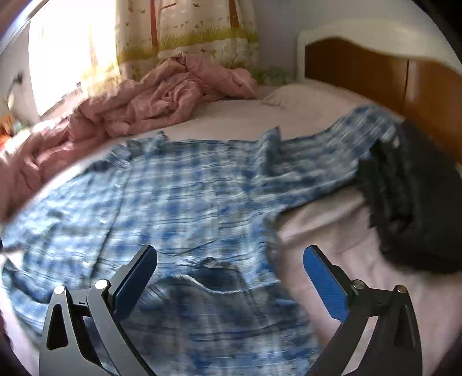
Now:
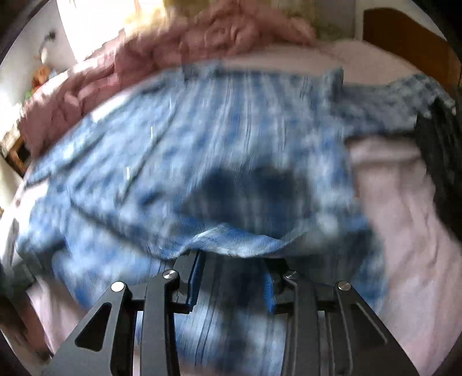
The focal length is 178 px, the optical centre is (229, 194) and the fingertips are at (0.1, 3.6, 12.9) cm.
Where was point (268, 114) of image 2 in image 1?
[203, 199]
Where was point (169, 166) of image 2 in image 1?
[120, 259]
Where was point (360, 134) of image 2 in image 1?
[293, 207]
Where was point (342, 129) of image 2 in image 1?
[273, 210]
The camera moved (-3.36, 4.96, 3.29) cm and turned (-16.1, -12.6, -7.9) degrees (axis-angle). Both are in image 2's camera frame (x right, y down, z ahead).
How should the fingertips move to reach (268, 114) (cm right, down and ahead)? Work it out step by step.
Same point in image 1: (203, 199)
Lens distortion: too large to triangulate
Estimated depth ≈ 24.6 cm
Right of the camera ≈ 5.8 cm
Down from the camera ≈ -12.2 cm
Offset = (right, down, depth) - fingertips = (5.8, -12.2, 24.6) - (0.1, 3.6, 12.9) = (5.7, -15.8, 11.7) cm
Would the fingertips close on that exact spot? no
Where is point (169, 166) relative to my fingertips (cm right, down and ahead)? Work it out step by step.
Same point in image 1: (120, 259)
Lens distortion: too large to triangulate
Estimated depth ≈ 21.9 cm
Right of the camera ≈ -7.8 cm
Down from the camera ≈ -3.7 cm
Offset = (right, down, depth) - fingertips = (-7.8, -3.7, 21.9) - (0.1, 3.6, 12.9) = (-7.9, -7.3, 9.0) cm
Would the fingertips close on that exact spot? no
